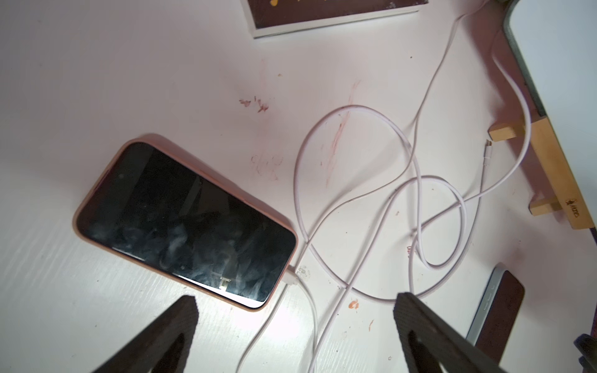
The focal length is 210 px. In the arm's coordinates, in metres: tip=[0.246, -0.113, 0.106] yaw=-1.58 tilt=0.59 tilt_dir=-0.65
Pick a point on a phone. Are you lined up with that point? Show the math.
Phone: at (180, 219)
Spot straight below the gripper: (257, 246)
Error right in the image: about -0.058 m
Error up in the image: about 0.024 m
Image right, in the arm's axes = (cos(yaw), sin(yaw)) = (cos(-1.58), sin(-1.58)) = (-0.009, -1.000)
Image up, in the arm's axes = (-sin(yaw), cos(yaw)) = (1.000, -0.009)
Move = error right * image right + error up * image up = -0.058 * (-0.009, -1.000) + 0.024 * (1.000, -0.009) = (0.025, 0.058) m
Goal = tip + move = (0.246, -0.113) + (0.025, 0.058) = (0.271, -0.055) m
Length of the move = sqrt(0.025^2 + 0.058^2) = 0.063 m
Lined up (within 0.02 m)? 0.063 >= 0.02, so no
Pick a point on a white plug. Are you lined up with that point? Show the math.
White plug: at (292, 278)
Spot straight below the gripper: (257, 246)
Error right in the image: about 0.031 m
Error up in the image: about -0.032 m
Image right, in the arm's axes = (cos(yaw), sin(yaw)) = (cos(-1.58), sin(-1.58)) = (-0.009, -1.000)
Image up, in the arm's axes = (-sin(yaw), cos(yaw)) = (1.000, -0.009)
Move = error right * image right + error up * image up = 0.031 * (-0.009, -1.000) + (-0.032) * (1.000, -0.009) = (-0.032, -0.031) m
Goal = tip + move = (0.246, -0.113) + (-0.032, -0.031) = (0.214, -0.144) m
Length of the move = sqrt((-0.032)^2 + (-0.031)^2) = 0.045 m
Lined up (within 0.02 m)? 0.045 >= 0.02, so no
